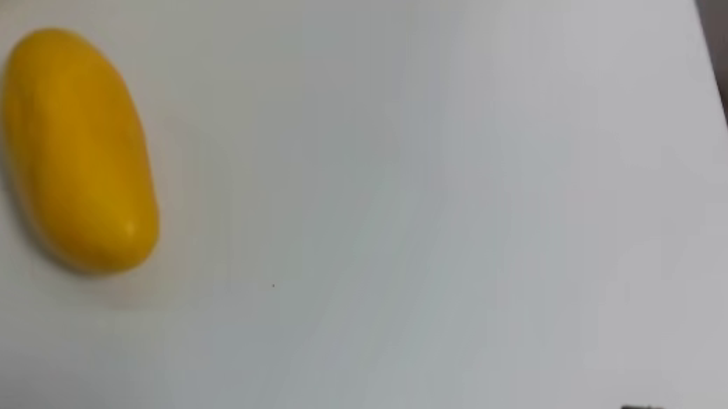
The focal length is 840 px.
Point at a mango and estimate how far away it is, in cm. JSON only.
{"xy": [76, 158], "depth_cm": 32.8}
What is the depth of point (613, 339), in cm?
36.0
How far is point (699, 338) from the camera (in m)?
0.364
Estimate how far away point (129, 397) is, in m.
0.332
